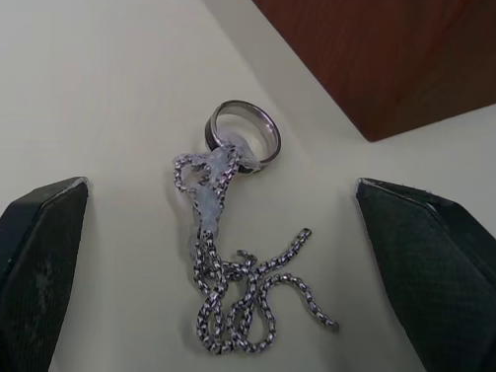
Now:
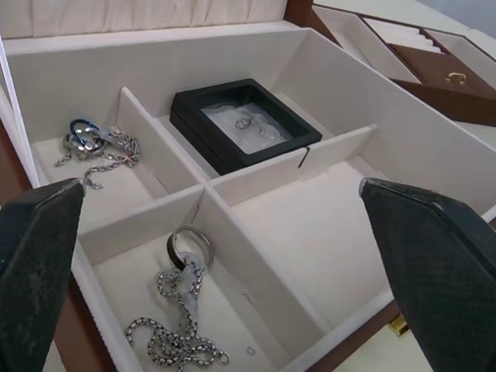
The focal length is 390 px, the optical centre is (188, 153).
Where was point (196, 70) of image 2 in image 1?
out of view
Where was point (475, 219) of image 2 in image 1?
on the gripper
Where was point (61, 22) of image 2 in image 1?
out of view
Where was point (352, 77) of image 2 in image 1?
out of view
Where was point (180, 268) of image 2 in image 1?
moved
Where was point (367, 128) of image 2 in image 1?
out of view
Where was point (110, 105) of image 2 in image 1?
out of view
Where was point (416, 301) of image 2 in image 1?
on the gripper
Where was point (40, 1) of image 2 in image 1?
out of view
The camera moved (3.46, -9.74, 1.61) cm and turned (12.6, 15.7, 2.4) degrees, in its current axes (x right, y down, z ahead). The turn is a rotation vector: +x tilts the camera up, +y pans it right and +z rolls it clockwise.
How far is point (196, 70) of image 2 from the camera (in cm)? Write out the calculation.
Same point in image 1: out of view, so can't triangulate
Estimated depth: about 23.9 cm
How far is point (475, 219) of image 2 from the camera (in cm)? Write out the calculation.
Same point in image 1: it moves with the camera, so can't triangulate
Estimated depth: about 6.8 cm
